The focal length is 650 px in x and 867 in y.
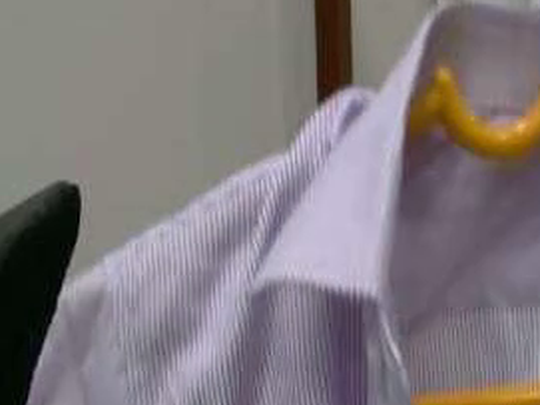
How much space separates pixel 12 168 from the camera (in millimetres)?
648

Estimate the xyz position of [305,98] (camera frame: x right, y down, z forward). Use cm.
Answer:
(5.3, -11.3, 93.8)

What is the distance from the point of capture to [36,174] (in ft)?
2.193

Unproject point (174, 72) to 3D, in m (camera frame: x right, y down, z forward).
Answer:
(-0.114, -0.117, 0.780)

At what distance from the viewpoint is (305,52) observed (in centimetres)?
93.5

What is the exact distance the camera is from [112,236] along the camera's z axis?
2.394ft

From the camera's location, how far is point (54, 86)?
675 millimetres

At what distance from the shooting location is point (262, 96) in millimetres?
880

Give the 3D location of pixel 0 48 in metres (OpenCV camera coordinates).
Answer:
(-0.263, -0.113, 0.634)

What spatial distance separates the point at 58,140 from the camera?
68.0 cm

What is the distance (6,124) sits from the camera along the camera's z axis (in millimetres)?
641

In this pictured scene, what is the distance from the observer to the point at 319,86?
3.145ft
